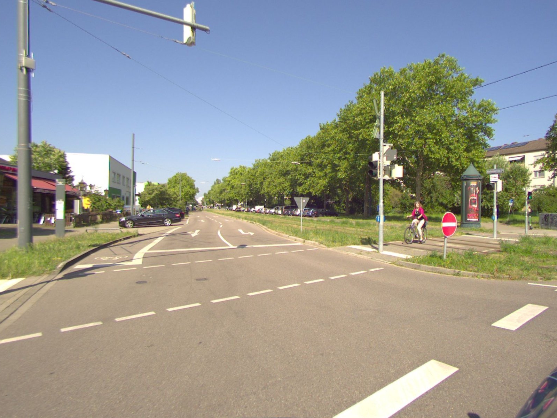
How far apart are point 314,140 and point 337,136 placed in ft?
46.0

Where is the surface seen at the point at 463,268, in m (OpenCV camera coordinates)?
(4.22, 1.30, 7.86)

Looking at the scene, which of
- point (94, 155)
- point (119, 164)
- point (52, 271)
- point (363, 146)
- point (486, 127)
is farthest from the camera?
point (119, 164)

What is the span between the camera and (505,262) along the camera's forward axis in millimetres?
8813

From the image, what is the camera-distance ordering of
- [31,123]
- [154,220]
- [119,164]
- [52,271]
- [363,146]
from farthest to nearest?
[119,164] → [363,146] → [154,220] → [31,123] → [52,271]

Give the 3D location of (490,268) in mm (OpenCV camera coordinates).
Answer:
(4770, 1289, 7746)

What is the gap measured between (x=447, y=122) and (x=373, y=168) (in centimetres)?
2295

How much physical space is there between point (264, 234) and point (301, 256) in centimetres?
825

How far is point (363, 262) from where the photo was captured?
29.7ft

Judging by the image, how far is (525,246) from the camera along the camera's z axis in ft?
42.8

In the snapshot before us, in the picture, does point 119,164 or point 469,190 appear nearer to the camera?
point 469,190

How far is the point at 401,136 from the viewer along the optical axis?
3121 centimetres

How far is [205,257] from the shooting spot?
33.4ft

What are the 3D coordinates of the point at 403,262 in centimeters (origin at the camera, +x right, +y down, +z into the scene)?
(318, 131, 875)

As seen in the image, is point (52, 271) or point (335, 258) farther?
point (335, 258)

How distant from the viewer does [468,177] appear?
2859 centimetres

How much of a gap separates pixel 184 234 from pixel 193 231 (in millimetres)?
2015

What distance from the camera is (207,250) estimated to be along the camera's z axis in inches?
458

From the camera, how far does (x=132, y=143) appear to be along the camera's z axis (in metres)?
47.1

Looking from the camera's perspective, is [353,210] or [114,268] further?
[353,210]

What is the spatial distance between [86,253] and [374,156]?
386 inches

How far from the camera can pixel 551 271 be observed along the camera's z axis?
7.85m

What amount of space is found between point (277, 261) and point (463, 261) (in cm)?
491
